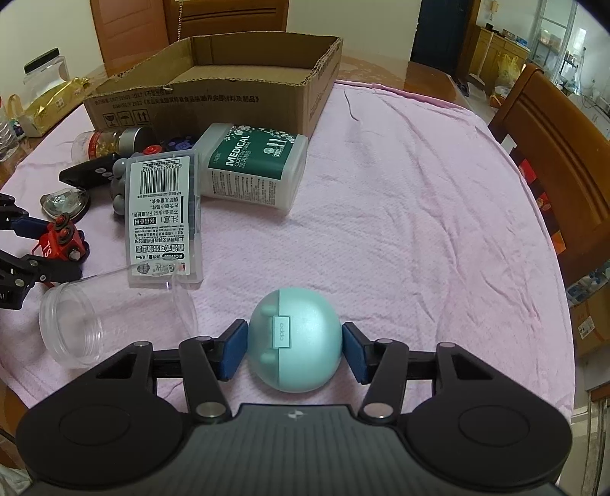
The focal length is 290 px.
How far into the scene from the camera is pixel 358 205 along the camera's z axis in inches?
8.59

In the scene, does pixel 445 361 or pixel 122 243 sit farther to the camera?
pixel 122 243

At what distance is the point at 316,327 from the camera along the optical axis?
0.134 meters

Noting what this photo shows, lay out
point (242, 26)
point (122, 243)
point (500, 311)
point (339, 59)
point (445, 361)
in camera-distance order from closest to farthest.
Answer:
point (445, 361), point (500, 311), point (122, 243), point (339, 59), point (242, 26)

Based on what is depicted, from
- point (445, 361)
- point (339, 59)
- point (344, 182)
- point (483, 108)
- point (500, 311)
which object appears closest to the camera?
point (445, 361)

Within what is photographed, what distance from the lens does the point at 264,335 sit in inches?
5.27

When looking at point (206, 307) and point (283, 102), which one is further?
point (283, 102)

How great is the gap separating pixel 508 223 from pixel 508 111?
35.2cm

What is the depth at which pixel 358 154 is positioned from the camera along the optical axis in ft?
0.839

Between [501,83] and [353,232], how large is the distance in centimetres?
375.9

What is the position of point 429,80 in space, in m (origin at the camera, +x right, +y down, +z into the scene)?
(0.257, -0.351, 0.424)

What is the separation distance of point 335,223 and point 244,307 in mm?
91

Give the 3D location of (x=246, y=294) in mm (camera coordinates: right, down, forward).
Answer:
(-32, 21, 175)

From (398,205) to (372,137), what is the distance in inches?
3.97

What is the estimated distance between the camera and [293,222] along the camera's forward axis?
20.7 centimetres

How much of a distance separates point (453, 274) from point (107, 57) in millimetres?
1917

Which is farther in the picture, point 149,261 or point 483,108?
point 483,108

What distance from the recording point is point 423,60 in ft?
8.875

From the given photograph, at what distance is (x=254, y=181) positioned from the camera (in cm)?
18.9

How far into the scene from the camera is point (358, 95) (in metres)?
0.334

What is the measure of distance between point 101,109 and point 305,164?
9.06 inches

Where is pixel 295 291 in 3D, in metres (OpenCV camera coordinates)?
(-0.001, 0.016, 0.147)

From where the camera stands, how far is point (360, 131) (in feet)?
0.915
